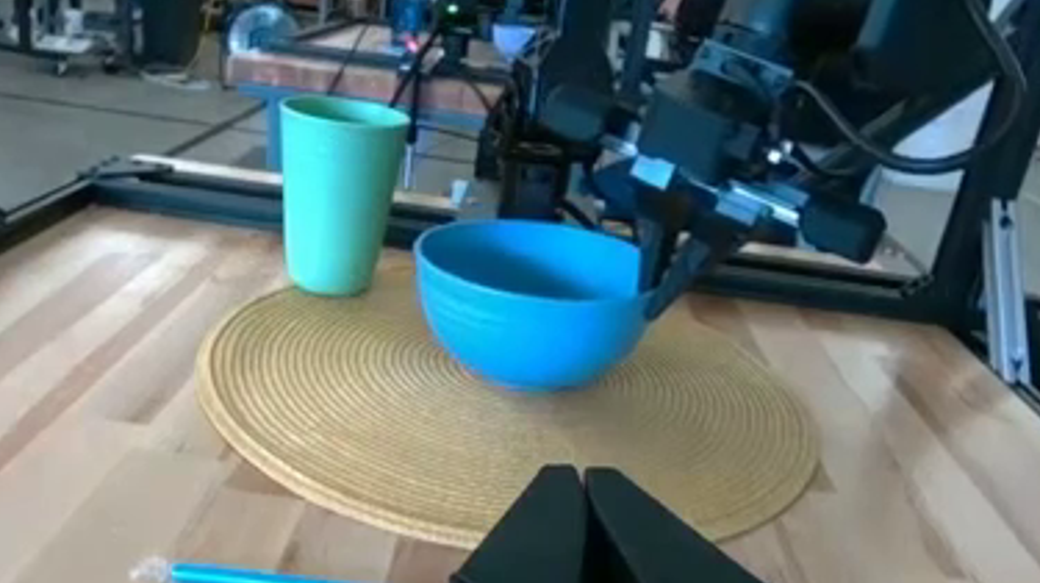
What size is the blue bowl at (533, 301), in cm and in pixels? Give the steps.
Actual size ≈ 12.9 cm
Edges: (422, 305), (644, 305)
Size in the image = 644 - 422 = 222 px
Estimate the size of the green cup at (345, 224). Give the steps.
Actual size ≈ 13.8 cm
Edges: (345, 101), (345, 295)
Size in the image = 295 - 101 = 194 px
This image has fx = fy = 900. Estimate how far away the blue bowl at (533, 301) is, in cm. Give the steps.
Distance = focal length * actual size / size in the image = 900 * 12.9 / 222 = 52.3 cm
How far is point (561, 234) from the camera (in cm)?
62.2
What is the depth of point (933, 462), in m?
0.532
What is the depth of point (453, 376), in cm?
55.1
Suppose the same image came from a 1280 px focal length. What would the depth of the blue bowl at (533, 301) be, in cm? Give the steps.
Distance = focal length * actual size / size in the image = 1280 * 12.9 / 222 = 74.4 cm
